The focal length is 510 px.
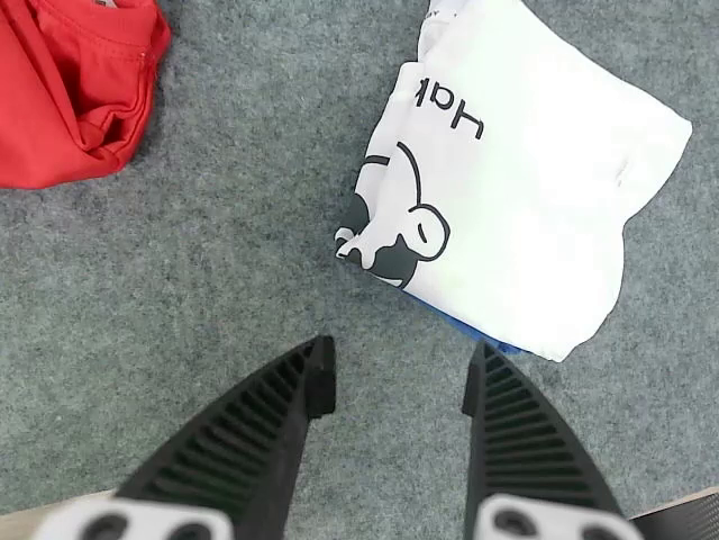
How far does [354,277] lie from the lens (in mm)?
287

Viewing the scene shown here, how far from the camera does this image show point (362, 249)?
0.236 m

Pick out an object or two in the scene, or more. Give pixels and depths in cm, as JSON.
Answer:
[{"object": "folded white shirt", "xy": [529, 201], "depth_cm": 25.7}, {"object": "red shirt", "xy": [67, 101], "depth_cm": 22.3}]

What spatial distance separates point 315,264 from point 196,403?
0.314ft

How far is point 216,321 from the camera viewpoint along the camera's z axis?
10.61 inches

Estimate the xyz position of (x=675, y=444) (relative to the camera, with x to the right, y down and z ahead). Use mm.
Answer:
(210, 118, 335)

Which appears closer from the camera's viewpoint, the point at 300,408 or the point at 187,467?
the point at 187,467

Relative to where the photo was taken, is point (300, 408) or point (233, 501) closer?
point (233, 501)

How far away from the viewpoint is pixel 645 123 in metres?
0.269

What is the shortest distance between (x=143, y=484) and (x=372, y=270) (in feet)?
0.558

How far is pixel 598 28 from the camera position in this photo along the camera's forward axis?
31.4cm

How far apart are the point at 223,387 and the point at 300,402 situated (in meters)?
0.173

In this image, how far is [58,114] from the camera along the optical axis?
0.725ft

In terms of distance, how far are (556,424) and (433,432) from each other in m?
0.206

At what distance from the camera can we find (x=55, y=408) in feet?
0.833

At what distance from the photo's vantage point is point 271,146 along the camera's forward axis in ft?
0.899

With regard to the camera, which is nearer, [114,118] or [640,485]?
[114,118]

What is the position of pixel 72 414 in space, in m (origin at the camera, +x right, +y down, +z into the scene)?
(-0.142, 0.074, 0.255)
